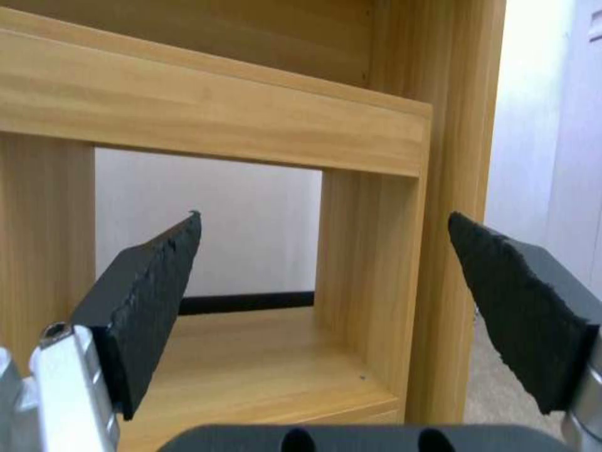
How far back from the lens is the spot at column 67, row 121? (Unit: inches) About 12.7in.
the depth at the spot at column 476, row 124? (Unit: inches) Close to 20.5in.
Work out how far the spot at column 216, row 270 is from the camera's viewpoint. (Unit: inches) About 39.7in from the camera.
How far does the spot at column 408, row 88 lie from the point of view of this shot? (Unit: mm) The spot at column 408, row 88 sits about 662mm away.
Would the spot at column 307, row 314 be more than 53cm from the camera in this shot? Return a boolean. true
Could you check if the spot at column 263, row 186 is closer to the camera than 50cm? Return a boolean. false
